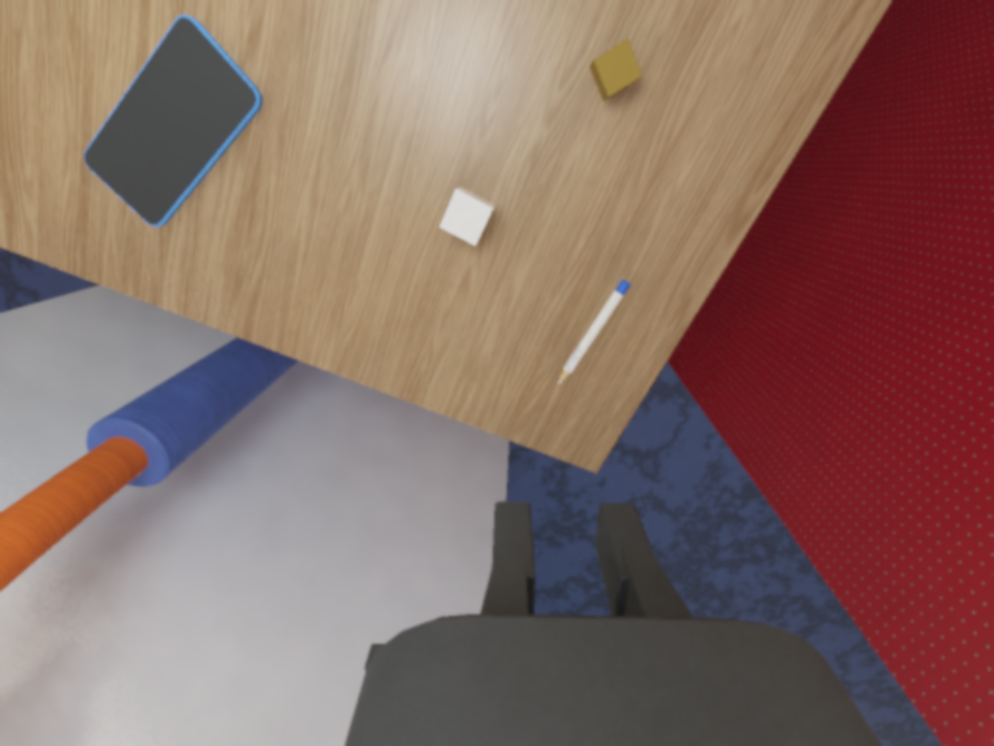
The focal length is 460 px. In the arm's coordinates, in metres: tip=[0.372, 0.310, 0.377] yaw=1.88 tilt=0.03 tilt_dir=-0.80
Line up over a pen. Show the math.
Pen: pixel (595, 328)
Going straight down, the gripper lands at: (537, 283)
Gap right in the image ≈ 0.055 m
Gap up in the image ≈ -0.039 m
Image right, in the arm's axes = (cos(yaw), sin(yaw)) = (cos(1.88), sin(1.88)) = (-0.304, 0.953)
Image up, in the arm's axes = (-sin(yaw), cos(yaw)) = (-0.953, -0.304)
Move = gap right * image right + gap up * image up = 0.055 * (-0.304, 0.953) + (-0.039) * (-0.953, -0.304) = (0.020, 0.064) m
New position = tip + move = (0.372, 0.310) + (0.020, 0.064) = (0.392, 0.374) m
Length of the move = sqrt(0.020^2 + 0.064^2) = 0.067 m
Lined up before moving (within 0.02 m)? 0.067 >= 0.02, so no
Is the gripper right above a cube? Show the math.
Cube: pixel (466, 215)
Going straight down, the gripper lands at: (537, 283)
Gap right in the image ≈ -0.059 m
Gap up in the image ≈ 0.062 m
Image right, in the arm's axes = (cos(yaw), sin(yaw)) = (cos(1.88), sin(1.88)) = (-0.304, 0.953)
Image up, in the arm's axes = (-sin(yaw), cos(yaw)) = (-0.953, -0.304)
Move = gap right * image right + gap up * image up = -0.059 * (-0.304, 0.953) + 0.062 * (-0.953, -0.304) = (-0.041, -0.075) m
New position = tip + move = (0.372, 0.310) + (-0.041, -0.075) = (0.331, 0.235) m
Length of the move = sqrt((-0.041)^2 + (-0.075)^2) = 0.085 m
Lined up (within 0.02 m)? 0.085 >= 0.02, so no
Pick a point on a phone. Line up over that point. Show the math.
Phone: pixel (173, 123)
Going straight down, the gripper lands at: (537, 283)
Gap right in the image ≈ -0.298 m
Gap up in the image ≈ 0.129 m
Image right, in the arm's axes = (cos(yaw), sin(yaw)) = (cos(1.88), sin(1.88)) = (-0.304, 0.953)
Image up, in the arm's axes = (-sin(yaw), cos(yaw)) = (-0.953, -0.304)
Move = gap right * image right + gap up * image up = -0.298 * (-0.304, 0.953) + 0.129 * (-0.953, -0.304) = (-0.032, -0.323) m
New position = tip + move = (0.372, 0.310) + (-0.032, -0.323) = (0.340, -0.013) m
Length of the move = sqrt((-0.032)^2 + (-0.323)^2) = 0.325 m
Lined up before moving (within 0.02 m)? 0.325 >= 0.02, so no
